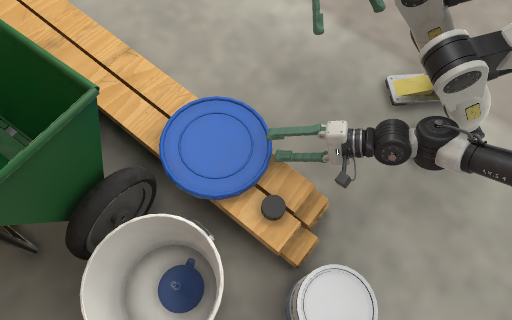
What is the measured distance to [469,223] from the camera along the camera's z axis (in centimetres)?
101.9

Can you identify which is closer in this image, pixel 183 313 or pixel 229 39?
pixel 183 313

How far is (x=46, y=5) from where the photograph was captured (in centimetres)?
107.0

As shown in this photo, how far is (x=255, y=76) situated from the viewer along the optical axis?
118.8 cm

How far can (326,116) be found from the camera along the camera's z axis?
1.139 m

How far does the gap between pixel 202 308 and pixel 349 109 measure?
72.8 centimetres

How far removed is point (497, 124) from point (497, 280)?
0.494 m

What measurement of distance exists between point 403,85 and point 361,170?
1.079ft

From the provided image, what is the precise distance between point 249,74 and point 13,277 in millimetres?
868

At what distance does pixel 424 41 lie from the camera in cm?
89.9

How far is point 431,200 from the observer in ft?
3.418

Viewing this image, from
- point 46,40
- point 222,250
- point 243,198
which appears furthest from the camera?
point 46,40

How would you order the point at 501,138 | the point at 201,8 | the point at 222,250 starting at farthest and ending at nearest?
the point at 201,8 > the point at 501,138 > the point at 222,250

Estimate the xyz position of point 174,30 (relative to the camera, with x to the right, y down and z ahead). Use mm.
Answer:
(-281, -447, 1250)

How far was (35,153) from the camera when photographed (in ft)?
1.925

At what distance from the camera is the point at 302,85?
1182 millimetres

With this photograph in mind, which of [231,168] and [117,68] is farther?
[117,68]

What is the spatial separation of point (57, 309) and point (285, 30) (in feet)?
3.548

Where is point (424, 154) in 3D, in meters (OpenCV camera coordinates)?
(0.331, -0.011, 0.711)

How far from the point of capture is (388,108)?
116.2 centimetres

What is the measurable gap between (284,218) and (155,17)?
872mm

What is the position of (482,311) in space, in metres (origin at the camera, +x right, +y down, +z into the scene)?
(0.579, 0.387, 0.926)

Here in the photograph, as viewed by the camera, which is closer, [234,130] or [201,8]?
[234,130]
